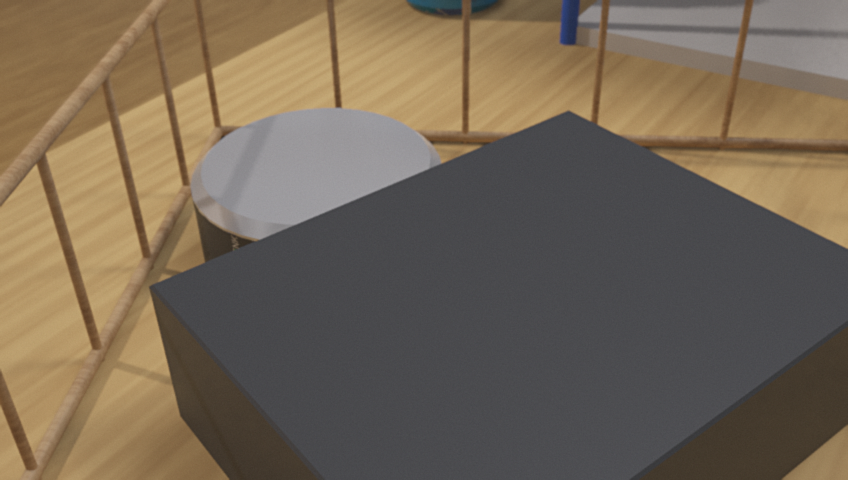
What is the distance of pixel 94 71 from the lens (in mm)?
275

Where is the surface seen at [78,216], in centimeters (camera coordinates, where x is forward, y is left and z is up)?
(35.1, 13.1, 0.9)

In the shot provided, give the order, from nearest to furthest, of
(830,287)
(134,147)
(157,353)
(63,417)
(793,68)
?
(830,287), (63,417), (157,353), (134,147), (793,68)

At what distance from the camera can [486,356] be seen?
21.2 cm

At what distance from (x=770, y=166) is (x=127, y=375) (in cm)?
25.6

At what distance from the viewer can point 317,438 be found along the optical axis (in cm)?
19.3

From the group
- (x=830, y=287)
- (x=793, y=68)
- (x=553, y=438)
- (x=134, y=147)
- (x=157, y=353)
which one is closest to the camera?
(x=553, y=438)

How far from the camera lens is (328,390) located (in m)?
0.20

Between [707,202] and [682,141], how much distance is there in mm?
125

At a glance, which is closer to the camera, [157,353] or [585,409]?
[585,409]

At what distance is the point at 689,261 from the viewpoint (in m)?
0.24

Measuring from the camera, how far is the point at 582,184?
0.892 ft

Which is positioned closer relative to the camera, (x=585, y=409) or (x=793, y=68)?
(x=585, y=409)

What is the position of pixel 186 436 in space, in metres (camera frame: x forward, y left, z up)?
(0.259, 0.066, -0.055)

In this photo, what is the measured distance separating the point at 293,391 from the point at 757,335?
0.354 ft

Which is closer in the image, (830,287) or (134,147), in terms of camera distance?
(830,287)

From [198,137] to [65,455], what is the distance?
179mm

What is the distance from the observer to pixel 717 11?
18.91 inches

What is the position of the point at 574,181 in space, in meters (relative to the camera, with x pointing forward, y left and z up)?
(0.273, -0.044, 0.017)

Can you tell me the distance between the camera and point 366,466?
18.6 cm

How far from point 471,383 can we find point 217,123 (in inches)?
9.01

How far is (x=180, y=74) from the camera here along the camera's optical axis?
235.6 cm

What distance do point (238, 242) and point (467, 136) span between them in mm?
133
